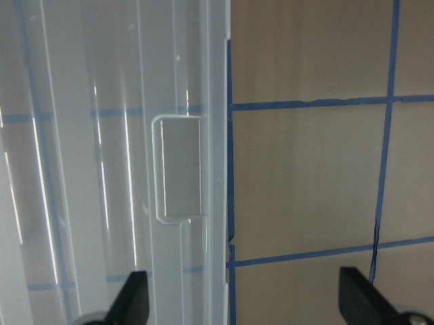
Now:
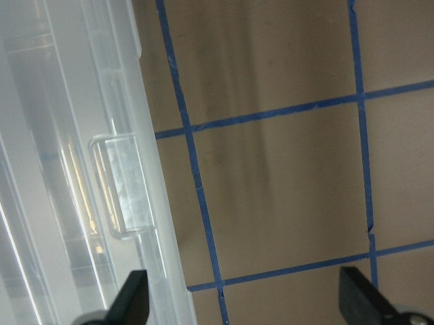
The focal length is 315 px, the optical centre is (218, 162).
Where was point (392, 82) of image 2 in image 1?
[261, 97]
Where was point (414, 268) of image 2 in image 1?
[271, 280]
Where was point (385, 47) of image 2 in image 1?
[256, 62]
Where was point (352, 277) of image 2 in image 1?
on the gripper
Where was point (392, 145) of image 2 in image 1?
[257, 160]
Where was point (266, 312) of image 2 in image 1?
hidden
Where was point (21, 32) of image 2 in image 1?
out of view
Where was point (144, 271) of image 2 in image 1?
on the gripper
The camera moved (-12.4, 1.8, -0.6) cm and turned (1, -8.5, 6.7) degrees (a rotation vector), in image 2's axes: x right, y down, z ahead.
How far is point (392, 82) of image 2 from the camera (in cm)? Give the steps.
Match in image 1: (261, 97)
Lens distortion: small
Corrected for the turn = (261, 97) rotated by (-1, 8.5, -6.7) degrees = (302, 93)
Disparity in x = 302 - 392 = -90 px
Pixels from centre = 302 - 218 = 84 px
Depth = (focal length · move right - pixels from centre · move ahead) / disparity = (315 · (-12.4) - 84 · (-0.6)) / (-90) = (-3906 - (-50.4)) / (-90) = -3855.6 / (-90) = 42.8 cm
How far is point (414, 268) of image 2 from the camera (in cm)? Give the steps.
Match in image 1: (271, 280)
Lens distortion: small
Corrected for the turn = (271, 280) rotated by (-1, 8.5, -6.7) degrees = (336, 281)
Disparity in x = 336 - 414 = -78 px
Pixels from centre = 336 - 218 = 118 px
Depth = (focal length · move right - pixels from centre · move ahead) / disparity = (315 · (-12.4) - 118 · (-0.6)) / (-78) = (-3906 - (-70.8)) / (-78) = -3835.2 / (-78) = 49.2 cm
